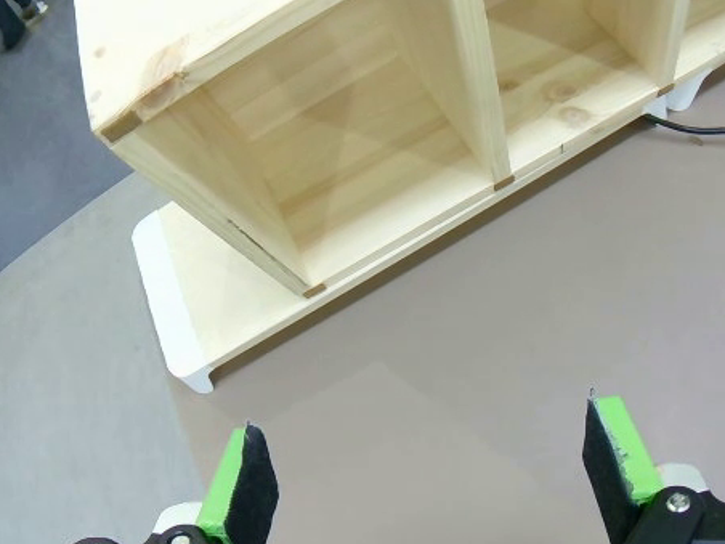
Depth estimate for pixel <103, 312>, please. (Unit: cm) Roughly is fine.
Its depth is about 174 centimeters.

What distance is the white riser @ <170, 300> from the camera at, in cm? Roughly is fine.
The camera is 57 centimeters from the white riser @ <170, 300>.

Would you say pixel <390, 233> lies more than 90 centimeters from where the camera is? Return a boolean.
False

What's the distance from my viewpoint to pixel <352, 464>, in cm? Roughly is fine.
It's 51 centimeters away.

